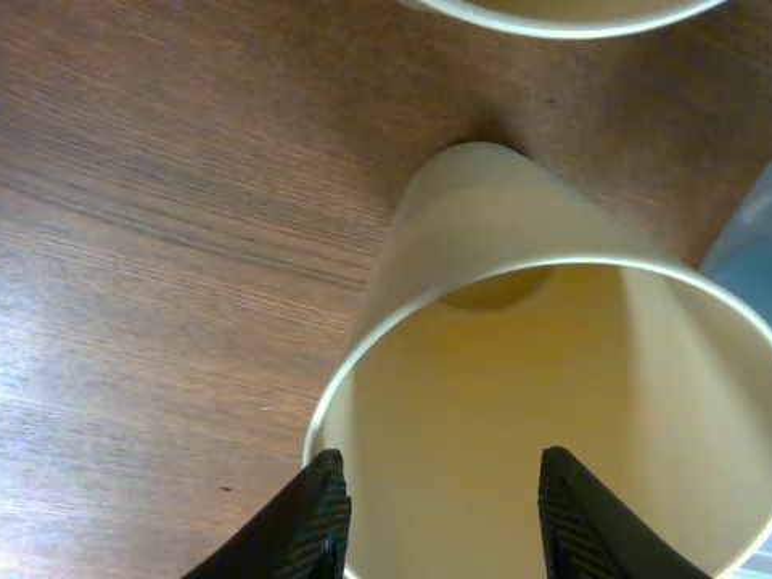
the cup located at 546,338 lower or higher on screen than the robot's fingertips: Higher
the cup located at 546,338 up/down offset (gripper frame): Down 37 mm
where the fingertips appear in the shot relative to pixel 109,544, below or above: Above
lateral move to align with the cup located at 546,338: Right 39 mm
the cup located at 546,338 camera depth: 210 mm
